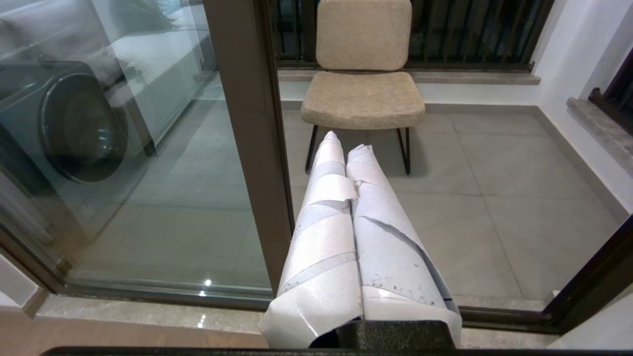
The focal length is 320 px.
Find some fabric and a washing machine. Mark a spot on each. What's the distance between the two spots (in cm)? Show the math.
Fabric: pixel (361, 102), depth ≈ 175.1 cm
Washing machine: pixel (75, 134), depth ≈ 77.1 cm
Offset across the image ≈ 88.3 cm
Depth offset = 175.1 - 77.1 = 98.0 cm
Distance = √(offset across the image² + depth offset²) = √(88.3² + 98.0²) = 131.9 cm
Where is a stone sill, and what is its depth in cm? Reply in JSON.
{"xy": [289, 74], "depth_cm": 232.9}
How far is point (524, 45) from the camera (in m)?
2.139
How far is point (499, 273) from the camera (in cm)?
140.6
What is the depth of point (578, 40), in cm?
190.3
